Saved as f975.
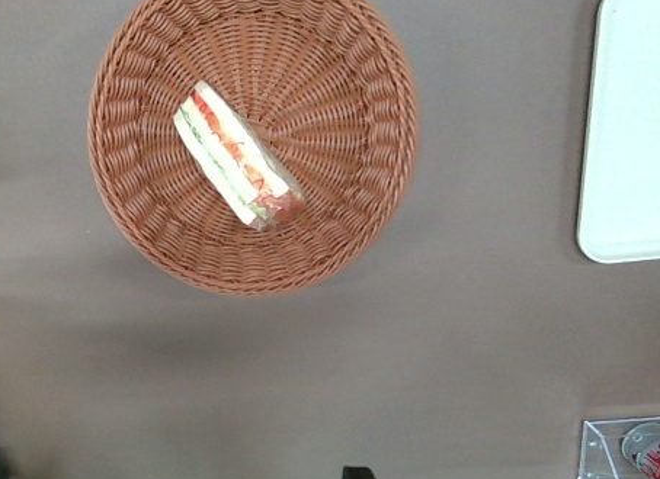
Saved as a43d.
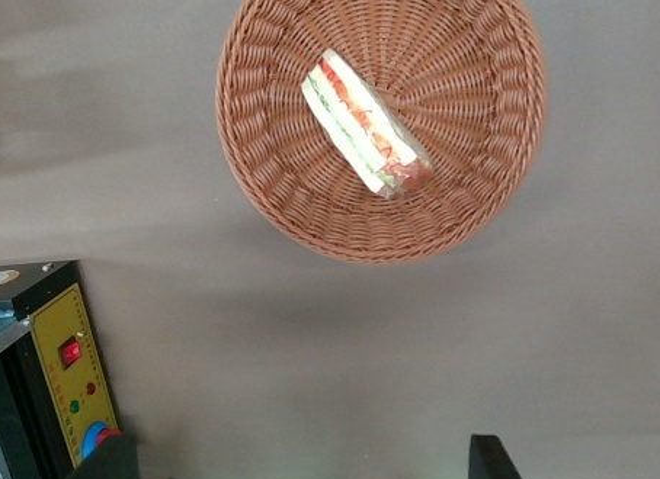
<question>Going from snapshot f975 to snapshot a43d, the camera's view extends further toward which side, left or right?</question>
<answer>left</answer>
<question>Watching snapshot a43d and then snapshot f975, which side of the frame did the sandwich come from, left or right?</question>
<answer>right</answer>
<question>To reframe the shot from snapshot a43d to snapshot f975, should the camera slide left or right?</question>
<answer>right</answer>
